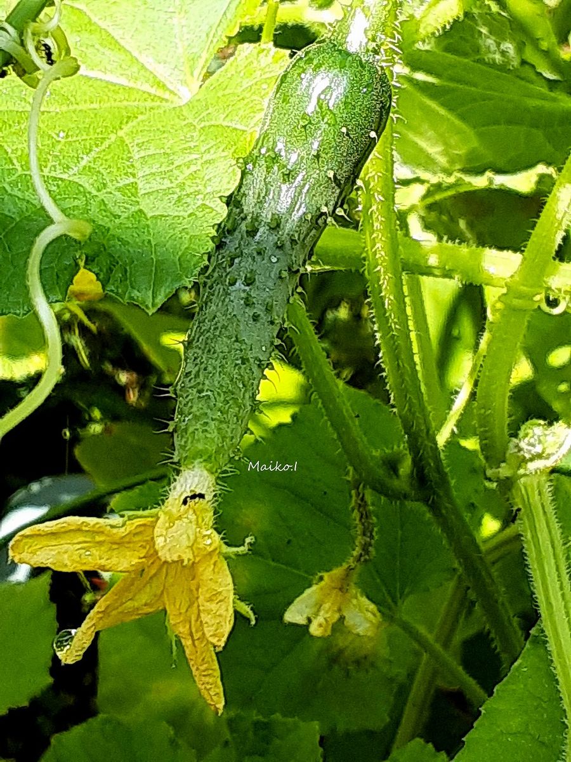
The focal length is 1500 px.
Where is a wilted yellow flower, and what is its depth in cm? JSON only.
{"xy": [151, 571], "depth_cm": 31.3}
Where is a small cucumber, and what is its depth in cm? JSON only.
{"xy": [274, 236], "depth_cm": 32.2}
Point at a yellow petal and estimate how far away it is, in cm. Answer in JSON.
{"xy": [193, 633], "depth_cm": 31.1}
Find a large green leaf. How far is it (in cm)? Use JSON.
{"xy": [288, 569], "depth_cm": 45.5}
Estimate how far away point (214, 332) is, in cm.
31.3
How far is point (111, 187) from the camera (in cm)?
34.3
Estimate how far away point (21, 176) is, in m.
0.345
